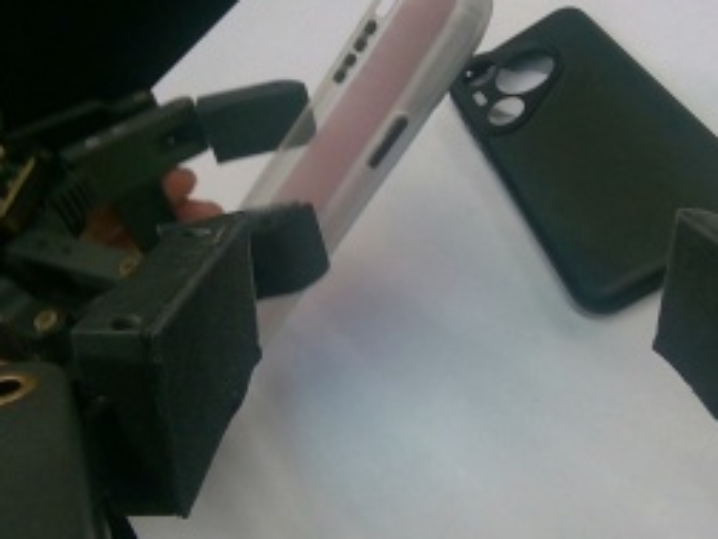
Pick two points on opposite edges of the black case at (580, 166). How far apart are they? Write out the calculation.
Real span ≈ 7.5 cm
Edges: (520, 204), (680, 105)
Apparent span = √((680 - 520)² + (204 - 105)²) = 188 px
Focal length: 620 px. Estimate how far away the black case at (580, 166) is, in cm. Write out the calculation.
Depth = focal length × real span / apparent span = 620 × 7.5 / 188 = 24.7 cm
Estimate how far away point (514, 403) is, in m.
0.22
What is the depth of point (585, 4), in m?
0.32
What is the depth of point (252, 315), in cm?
10.0
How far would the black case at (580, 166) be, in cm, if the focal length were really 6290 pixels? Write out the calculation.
Depth = focal length × real span / apparent span = 6290 × 7.5 / 188 = 250.9 cm
